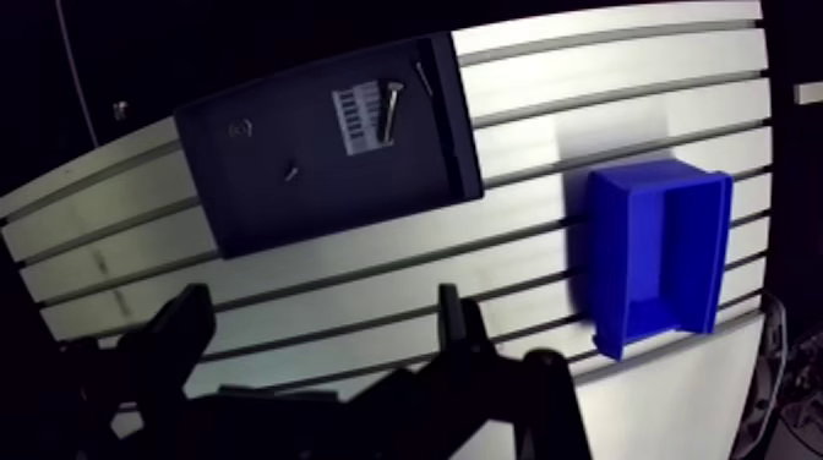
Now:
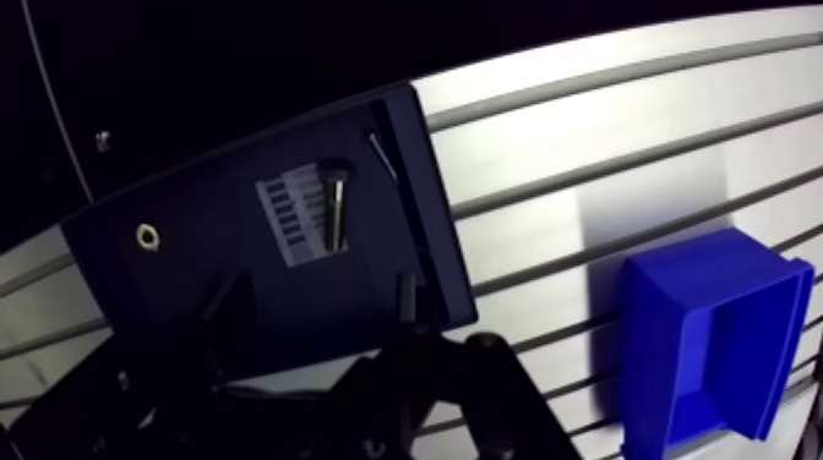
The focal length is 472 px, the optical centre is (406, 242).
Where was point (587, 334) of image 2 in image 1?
[563, 231]
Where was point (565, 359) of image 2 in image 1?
[546, 249]
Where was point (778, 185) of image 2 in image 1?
[712, 133]
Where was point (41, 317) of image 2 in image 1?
[119, 205]
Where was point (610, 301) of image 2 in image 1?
[580, 204]
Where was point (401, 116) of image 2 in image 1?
[440, 50]
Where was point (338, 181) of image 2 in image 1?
[393, 91]
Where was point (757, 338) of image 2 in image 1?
[697, 242]
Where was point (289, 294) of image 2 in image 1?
[346, 177]
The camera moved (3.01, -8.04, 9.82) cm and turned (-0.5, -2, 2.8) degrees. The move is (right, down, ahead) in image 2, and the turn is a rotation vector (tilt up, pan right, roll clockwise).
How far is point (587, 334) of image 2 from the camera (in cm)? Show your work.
Same point in image 1: (563, 231)
Lens distortion: too large to triangulate
Depth ~ 28.8 cm
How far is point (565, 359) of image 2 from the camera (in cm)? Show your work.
Same point in image 1: (546, 249)
Lens distortion: too large to triangulate
Depth ~ 29.4 cm
